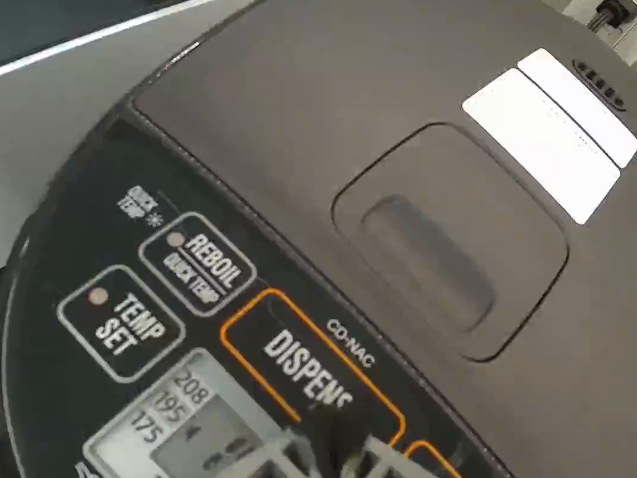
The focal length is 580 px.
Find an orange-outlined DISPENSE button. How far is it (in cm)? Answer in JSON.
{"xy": [283, 350], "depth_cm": 12.5}
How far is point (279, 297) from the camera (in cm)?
13.0
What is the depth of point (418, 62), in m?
0.181
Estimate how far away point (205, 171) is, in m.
0.139
